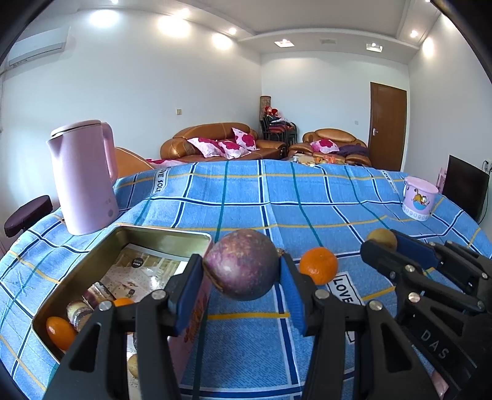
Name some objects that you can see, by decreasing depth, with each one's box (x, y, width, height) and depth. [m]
- brown leather sofa: [288, 128, 83, 38], 3.154 m
- pink floral pillow: [310, 139, 29, 15], 2.985 m
- pink floral pillow: [232, 128, 25, 23], 2.959 m
- pink floral pillow: [218, 141, 33, 18], 2.466 m
- brown leather sofa: [160, 122, 127, 40], 2.200 m
- pink floral pillow: [188, 138, 37, 20], 2.149 m
- pink floral pillow: [146, 159, 41, 10], 1.357 m
- orange fruit: [300, 247, 38, 39], 0.183 m
- orange fruit: [113, 298, 21, 9], 0.134 m

